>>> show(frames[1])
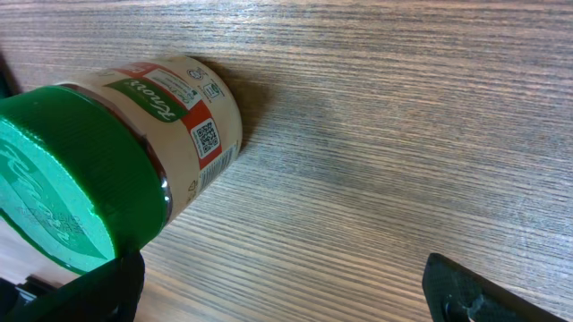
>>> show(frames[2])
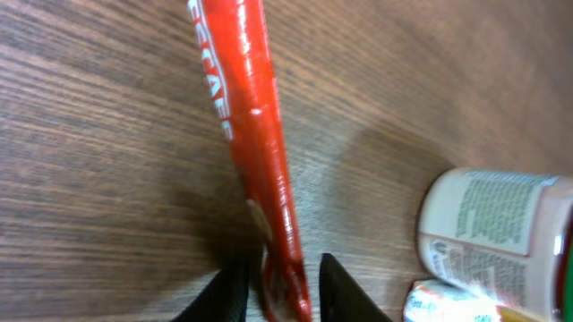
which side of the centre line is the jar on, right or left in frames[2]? right
